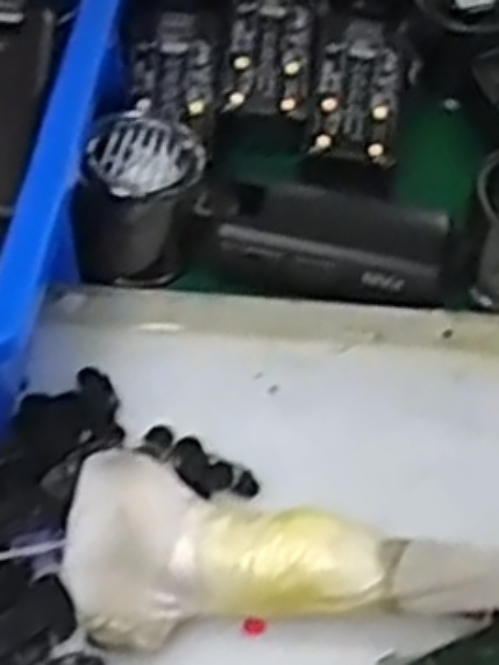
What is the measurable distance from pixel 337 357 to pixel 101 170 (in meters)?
0.125

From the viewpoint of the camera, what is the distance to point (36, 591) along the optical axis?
40.8 centimetres

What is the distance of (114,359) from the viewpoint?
0.479 metres

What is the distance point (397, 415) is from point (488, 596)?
0.107 m

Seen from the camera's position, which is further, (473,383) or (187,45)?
(187,45)

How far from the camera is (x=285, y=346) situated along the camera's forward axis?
483 mm

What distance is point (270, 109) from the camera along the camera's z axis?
1.886 ft

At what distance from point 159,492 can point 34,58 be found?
0.205 metres

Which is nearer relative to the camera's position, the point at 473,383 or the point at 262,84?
the point at 473,383

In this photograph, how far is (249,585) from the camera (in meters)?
0.369

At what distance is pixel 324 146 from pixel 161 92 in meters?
0.086

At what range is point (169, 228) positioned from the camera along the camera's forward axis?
0.521 meters

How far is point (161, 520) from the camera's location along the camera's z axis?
380mm

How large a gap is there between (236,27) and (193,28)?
0.85 inches

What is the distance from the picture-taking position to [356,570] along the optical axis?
1.197 feet

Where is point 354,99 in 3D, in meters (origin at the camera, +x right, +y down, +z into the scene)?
(0.050, -0.112, 0.565)

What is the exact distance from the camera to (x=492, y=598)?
14.27 inches

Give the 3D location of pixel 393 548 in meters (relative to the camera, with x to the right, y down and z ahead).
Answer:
(0.046, 0.068, 0.371)

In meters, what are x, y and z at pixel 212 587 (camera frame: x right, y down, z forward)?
(-0.011, 0.080, 0.371)

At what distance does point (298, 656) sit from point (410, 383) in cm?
12.9
